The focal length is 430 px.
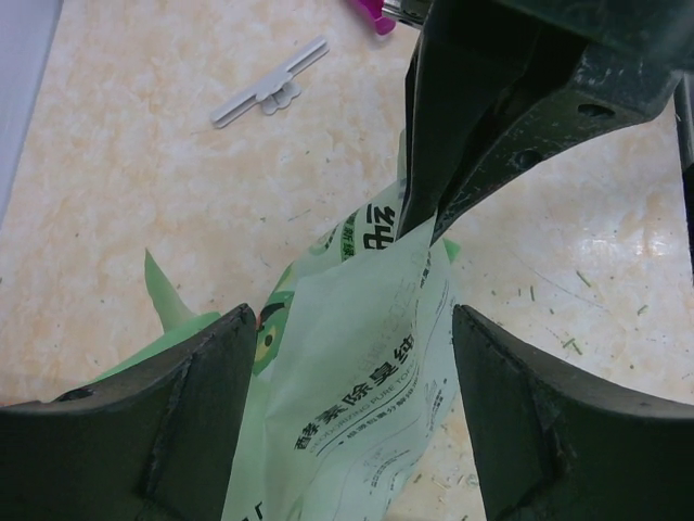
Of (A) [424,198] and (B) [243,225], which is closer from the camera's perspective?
(A) [424,198]

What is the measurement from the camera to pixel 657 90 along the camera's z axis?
0.084m

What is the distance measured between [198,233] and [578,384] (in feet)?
1.342

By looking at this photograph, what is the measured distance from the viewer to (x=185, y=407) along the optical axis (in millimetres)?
89

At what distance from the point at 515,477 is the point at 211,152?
1.439 feet

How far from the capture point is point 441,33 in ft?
0.282

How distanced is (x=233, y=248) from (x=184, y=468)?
1.138 ft

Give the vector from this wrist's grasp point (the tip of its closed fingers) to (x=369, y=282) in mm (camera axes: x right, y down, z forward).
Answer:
(5, -11, 12)

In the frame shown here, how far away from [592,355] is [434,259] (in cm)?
20.2

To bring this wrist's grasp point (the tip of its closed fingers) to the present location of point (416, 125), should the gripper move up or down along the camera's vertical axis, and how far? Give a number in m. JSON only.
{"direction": "up", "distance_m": 0.059}

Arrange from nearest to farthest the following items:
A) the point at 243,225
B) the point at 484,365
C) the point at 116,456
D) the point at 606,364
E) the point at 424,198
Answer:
the point at 116,456 < the point at 484,365 < the point at 424,198 < the point at 606,364 < the point at 243,225

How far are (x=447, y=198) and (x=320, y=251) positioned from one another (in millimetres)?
135

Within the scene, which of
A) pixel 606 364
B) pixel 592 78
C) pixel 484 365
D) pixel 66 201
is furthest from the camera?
pixel 66 201

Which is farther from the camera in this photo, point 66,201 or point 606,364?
point 66,201

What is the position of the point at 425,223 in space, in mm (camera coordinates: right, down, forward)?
(28, -15, 162)

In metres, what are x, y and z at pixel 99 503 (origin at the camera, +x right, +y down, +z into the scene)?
(-0.039, 0.037, 0.064)

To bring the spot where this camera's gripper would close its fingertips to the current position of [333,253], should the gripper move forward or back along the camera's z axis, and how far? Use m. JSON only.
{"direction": "forward", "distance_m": 0.115}

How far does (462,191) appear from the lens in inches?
5.73

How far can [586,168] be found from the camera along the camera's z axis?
0.364 m

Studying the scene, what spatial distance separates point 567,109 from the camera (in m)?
0.097

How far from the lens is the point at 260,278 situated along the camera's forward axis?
0.406 metres

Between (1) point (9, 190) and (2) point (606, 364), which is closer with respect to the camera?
(2) point (606, 364)

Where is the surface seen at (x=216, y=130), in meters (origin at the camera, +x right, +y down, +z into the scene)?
(-0.148, -0.142, 0.459)

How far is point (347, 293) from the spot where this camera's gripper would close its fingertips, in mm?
14

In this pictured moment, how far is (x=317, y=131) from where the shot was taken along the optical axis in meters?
0.431

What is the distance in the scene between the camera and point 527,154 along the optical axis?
0.405ft

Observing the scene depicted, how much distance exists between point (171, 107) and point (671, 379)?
544mm
